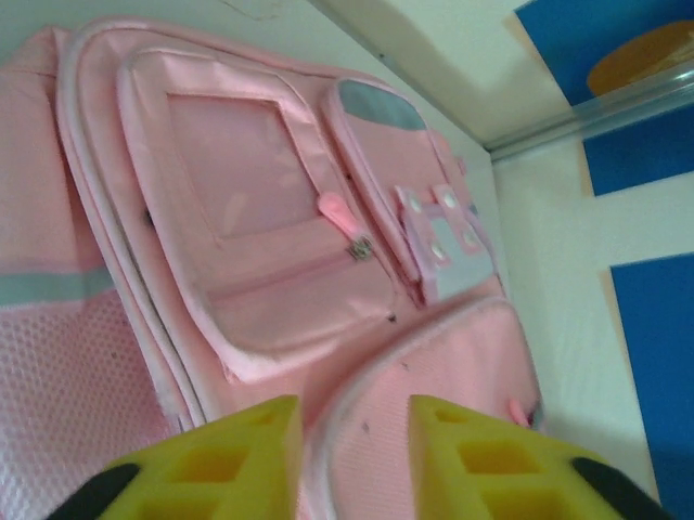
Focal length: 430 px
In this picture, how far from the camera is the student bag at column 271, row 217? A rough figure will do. 8 inches.
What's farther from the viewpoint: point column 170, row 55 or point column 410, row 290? Point column 410, row 290.
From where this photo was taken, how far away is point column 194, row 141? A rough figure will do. 8 inches.
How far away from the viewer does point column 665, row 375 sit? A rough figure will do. 22 inches.
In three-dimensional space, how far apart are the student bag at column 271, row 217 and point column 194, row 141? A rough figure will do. 2 inches.
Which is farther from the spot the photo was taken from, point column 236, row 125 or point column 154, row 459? Point column 236, row 125.
